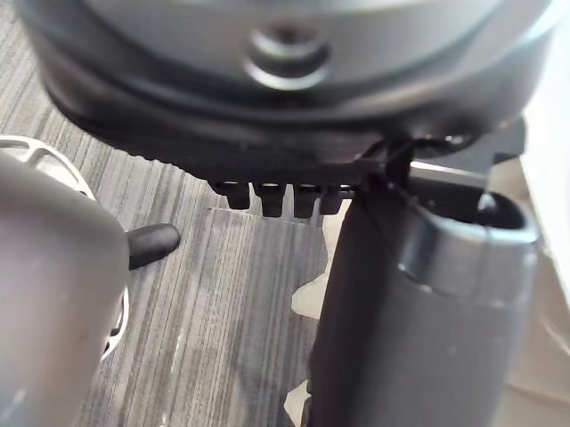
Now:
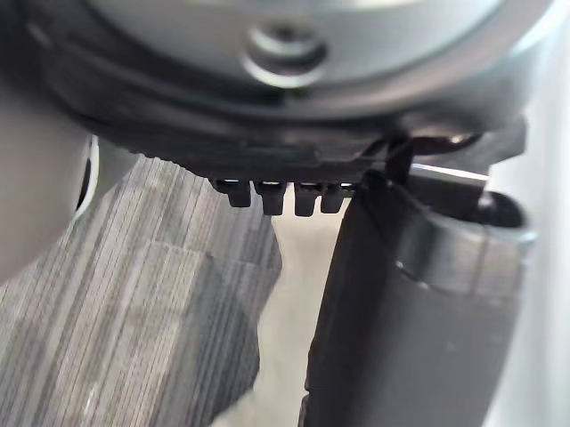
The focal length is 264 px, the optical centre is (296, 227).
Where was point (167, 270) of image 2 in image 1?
[226, 231]
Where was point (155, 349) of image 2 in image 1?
[223, 302]
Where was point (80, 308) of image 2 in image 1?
[158, 267]
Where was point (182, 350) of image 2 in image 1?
[247, 303]
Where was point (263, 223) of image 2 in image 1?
hidden
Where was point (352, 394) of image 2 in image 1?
on the gripper
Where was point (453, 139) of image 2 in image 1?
moved
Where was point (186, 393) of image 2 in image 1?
[255, 344]
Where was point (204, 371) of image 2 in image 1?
[269, 323]
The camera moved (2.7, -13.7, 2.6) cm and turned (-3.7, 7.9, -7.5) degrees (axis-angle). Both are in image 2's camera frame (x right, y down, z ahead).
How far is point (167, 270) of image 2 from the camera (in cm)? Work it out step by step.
Same point in image 1: (226, 231)
Lens distortion: small
With the camera's turn undone = (226, 231) rotated by (3.7, -7.9, 7.5) degrees = (186, 202)
Parallax in y = 202 - 270 = -68 px
Pixels from centre = 202 - 227 = -25 px
Depth = (focal length * move down - pixels from centre * move ahead) / parallax = (264 * (-13.7) - (-25) * 2.6) / (-68) = (-3616.8 - (-65)) / (-68) = -3551.8 / (-68) = 52.2 cm
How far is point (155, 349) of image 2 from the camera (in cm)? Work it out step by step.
Same point in image 1: (223, 302)
Lens distortion: small
With the camera's turn undone = (223, 302) rotated by (3.7, -7.9, 7.5) degrees = (175, 274)
Parallax in y = 274 - 349 = -75 px
Pixels from centre = 274 - 227 = 47 px
Depth = (focal length * move down - pixels from centre * move ahead) / parallax = (264 * (-13.7) - 47 * 2.6) / (-75) = (-3616.8 - 122.2) / (-75) = -3739 / (-75) = 49.9 cm
